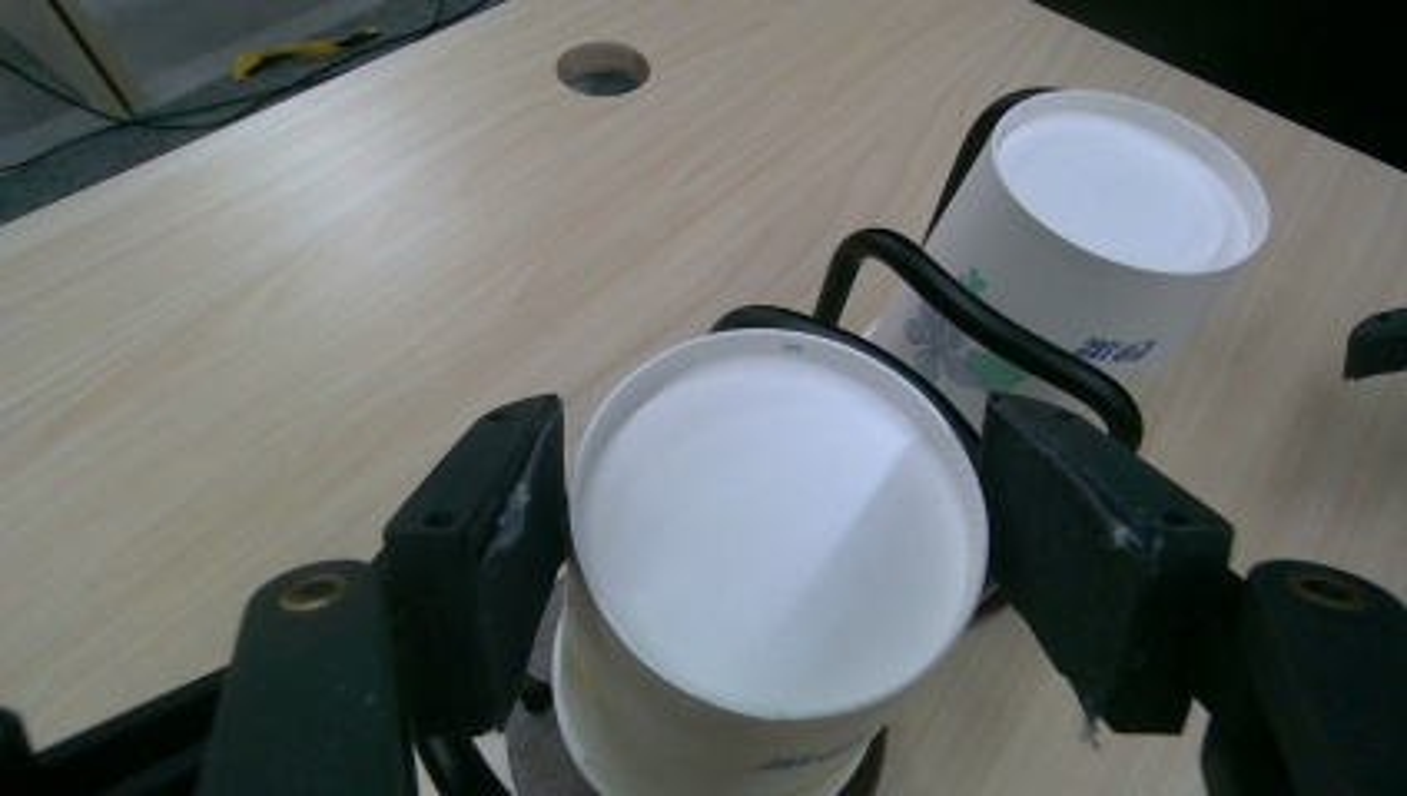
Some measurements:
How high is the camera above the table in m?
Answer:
0.228 m
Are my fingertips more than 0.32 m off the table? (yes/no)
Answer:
no
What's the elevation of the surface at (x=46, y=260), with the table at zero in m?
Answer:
0.000 m
